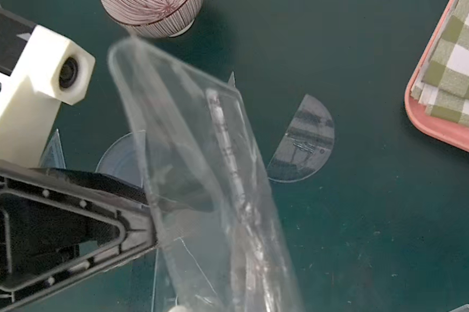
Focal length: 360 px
**Does the protractor seen at column 301, row 142 stretch wider than 3 in?**
no

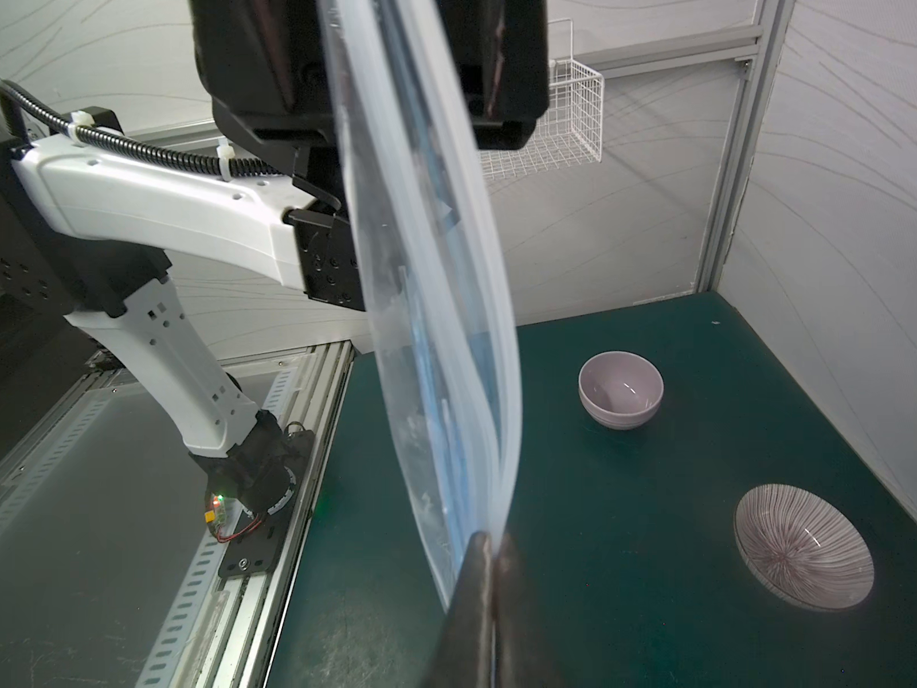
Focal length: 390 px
**Does the lilac bowl seen at column 620, row 389 stretch wider than 9 in?**
no

